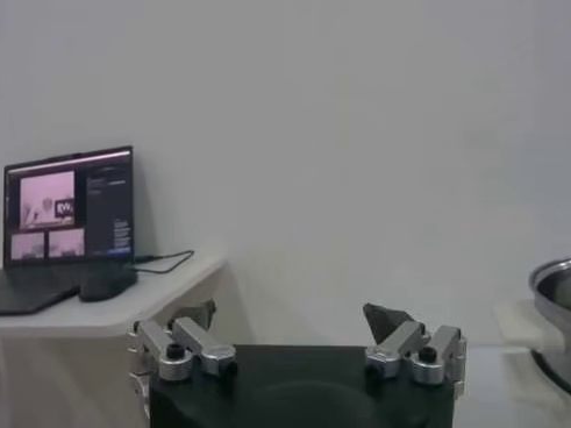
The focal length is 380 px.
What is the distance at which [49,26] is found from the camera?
862 millimetres

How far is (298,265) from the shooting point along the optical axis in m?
0.77

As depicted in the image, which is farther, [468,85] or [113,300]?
[468,85]

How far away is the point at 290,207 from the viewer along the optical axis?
0.77m

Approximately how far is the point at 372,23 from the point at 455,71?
17.1 centimetres

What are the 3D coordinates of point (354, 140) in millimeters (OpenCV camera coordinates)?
(129, -139, 727)

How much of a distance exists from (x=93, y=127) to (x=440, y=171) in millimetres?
746

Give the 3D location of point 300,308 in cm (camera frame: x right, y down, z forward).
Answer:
(3.0, 19.3, 78.0)

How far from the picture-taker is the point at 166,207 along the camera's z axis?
32.80 inches

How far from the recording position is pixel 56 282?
0.67m

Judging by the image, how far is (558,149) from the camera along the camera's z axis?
0.65m

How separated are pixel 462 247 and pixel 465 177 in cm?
12.6

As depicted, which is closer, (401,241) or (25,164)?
(401,241)

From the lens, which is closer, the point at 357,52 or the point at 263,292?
the point at 357,52

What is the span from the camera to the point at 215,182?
800mm

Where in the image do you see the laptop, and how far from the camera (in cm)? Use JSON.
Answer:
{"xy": [65, 214], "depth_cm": 83.9}

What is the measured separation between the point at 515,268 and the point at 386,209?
244 millimetres

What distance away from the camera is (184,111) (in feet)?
2.64
